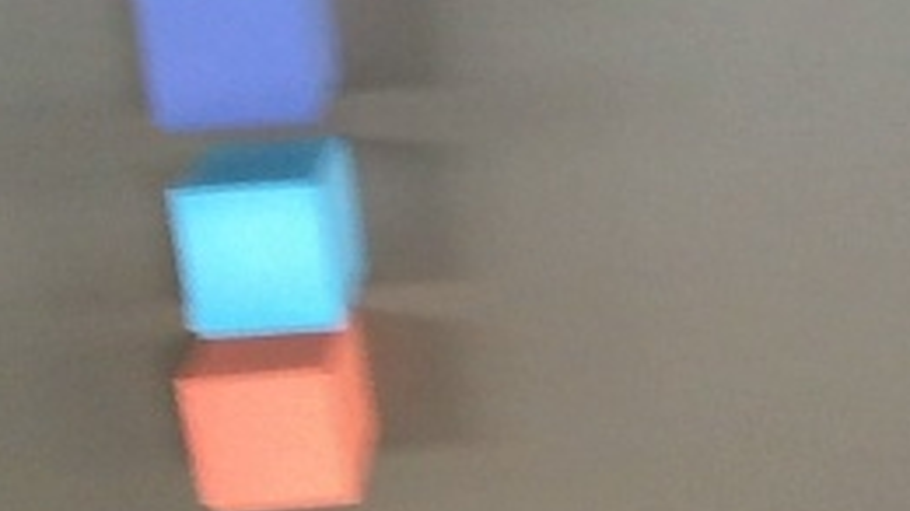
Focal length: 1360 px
The blue block at [264, 218] and the orange block at [281, 411] sit about 83 mm from each other.
From the image, the width of the blue block at [264, 218] is estimated at 79 mm.
